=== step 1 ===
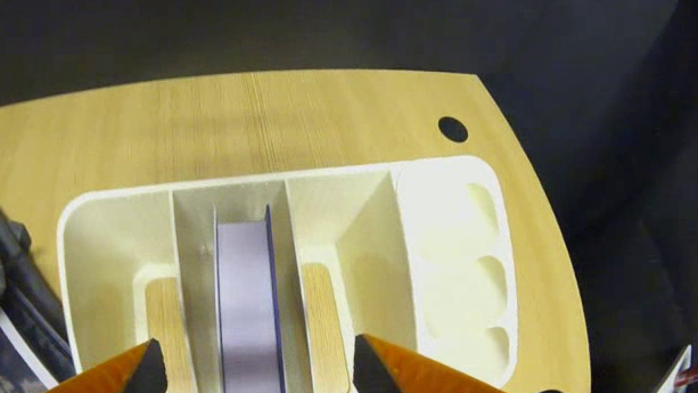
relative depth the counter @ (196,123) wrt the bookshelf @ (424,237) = 20.3 cm
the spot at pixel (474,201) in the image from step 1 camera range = 30.3 cm
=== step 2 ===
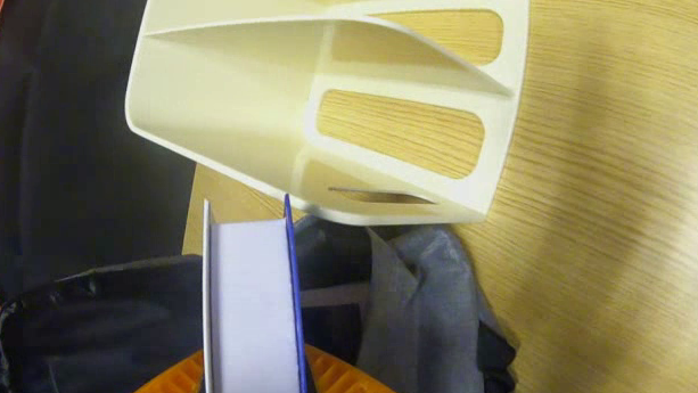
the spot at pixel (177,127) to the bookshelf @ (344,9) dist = 22.7 cm
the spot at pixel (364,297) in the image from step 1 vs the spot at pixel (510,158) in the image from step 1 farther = The spot at pixel (510,158) in the image from step 1
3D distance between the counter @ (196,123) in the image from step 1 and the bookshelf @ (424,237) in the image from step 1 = 38.2 cm
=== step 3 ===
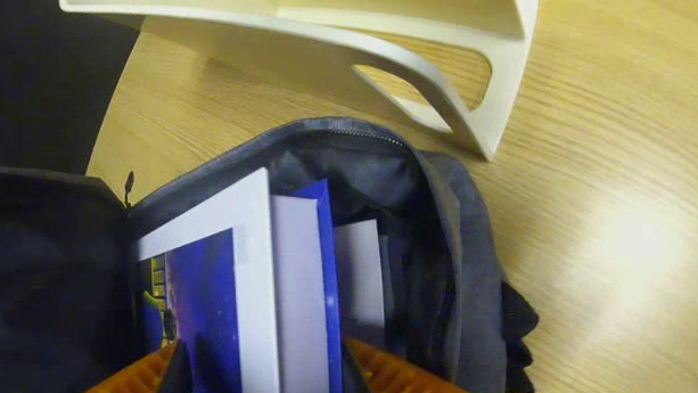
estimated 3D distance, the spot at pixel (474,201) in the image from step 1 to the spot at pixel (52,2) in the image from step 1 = 54.6 cm
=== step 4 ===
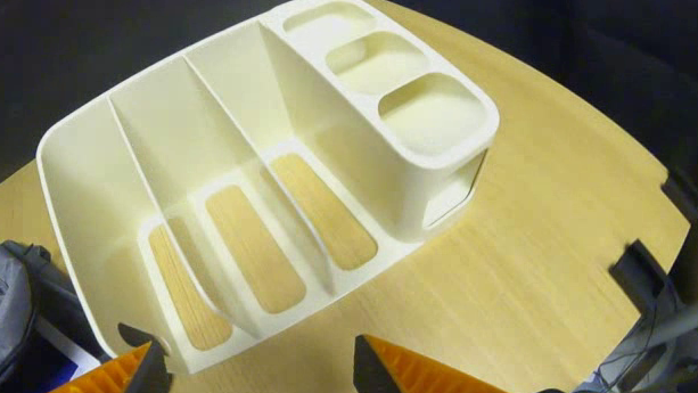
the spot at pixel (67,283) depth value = 33.7 cm
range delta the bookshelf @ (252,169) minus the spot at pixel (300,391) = 11.6 cm
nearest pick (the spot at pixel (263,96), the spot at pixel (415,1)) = The spot at pixel (263,96)
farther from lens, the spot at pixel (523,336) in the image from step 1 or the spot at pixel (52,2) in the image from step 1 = The spot at pixel (523,336) in the image from step 1
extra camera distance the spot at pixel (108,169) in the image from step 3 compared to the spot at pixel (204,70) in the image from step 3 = 8.5 cm
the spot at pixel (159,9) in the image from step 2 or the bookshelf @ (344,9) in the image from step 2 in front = The spot at pixel (159,9) in the image from step 2
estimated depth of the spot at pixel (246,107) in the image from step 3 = 34.9 cm
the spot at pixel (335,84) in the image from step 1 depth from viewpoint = 59.4 cm
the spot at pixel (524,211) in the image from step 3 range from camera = 22.8 cm
